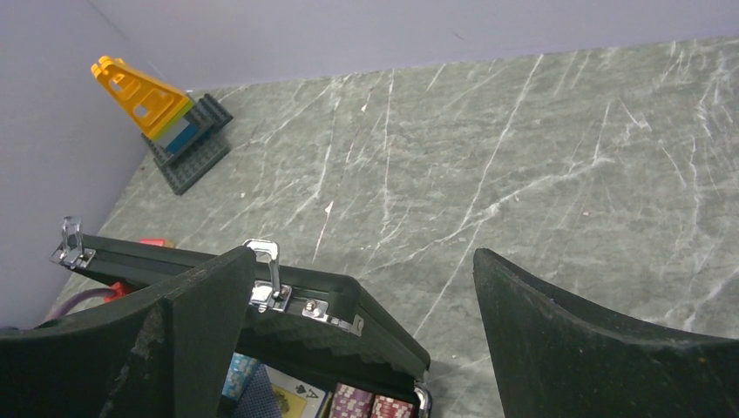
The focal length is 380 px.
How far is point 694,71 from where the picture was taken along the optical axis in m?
0.467

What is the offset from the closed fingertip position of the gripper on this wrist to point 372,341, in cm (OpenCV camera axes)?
(0.3, 7.0, 10.1)

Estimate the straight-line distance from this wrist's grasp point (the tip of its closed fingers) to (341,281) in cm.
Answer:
7.2

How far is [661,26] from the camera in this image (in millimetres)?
492

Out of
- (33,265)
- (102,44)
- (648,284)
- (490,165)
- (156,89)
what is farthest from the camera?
(102,44)

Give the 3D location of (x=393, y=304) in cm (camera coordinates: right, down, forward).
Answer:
(2.0, 11.6, 45.3)

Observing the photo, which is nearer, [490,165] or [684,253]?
[684,253]

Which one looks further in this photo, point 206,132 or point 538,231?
point 206,132

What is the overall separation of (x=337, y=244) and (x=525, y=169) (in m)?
0.266

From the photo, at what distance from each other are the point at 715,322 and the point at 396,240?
0.327m

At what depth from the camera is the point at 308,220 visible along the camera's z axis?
564 millimetres

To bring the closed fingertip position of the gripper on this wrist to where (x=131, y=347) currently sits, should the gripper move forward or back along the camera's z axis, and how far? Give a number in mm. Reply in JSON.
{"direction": "back", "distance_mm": 73}

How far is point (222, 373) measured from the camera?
12.1 centimetres

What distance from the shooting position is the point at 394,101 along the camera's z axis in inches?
24.65

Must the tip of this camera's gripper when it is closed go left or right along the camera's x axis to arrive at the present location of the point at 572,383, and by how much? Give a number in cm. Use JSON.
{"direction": "right", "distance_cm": 4.4}

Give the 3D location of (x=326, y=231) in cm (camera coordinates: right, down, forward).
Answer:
(-7.1, 3.4, 54.2)

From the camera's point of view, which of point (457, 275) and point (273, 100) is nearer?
point (457, 275)

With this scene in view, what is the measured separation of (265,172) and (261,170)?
12mm

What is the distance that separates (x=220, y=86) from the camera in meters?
0.849

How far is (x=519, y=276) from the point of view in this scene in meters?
0.109

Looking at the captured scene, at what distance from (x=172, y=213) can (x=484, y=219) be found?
547 millimetres

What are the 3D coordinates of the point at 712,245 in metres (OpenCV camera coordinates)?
(0.332, 0.037, 0.369)

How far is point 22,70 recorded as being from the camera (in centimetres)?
65.3

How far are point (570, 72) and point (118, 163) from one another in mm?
874

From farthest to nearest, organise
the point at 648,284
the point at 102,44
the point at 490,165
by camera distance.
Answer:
1. the point at 102,44
2. the point at 490,165
3. the point at 648,284

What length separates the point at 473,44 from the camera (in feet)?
1.943

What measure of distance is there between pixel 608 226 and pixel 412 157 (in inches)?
10.41
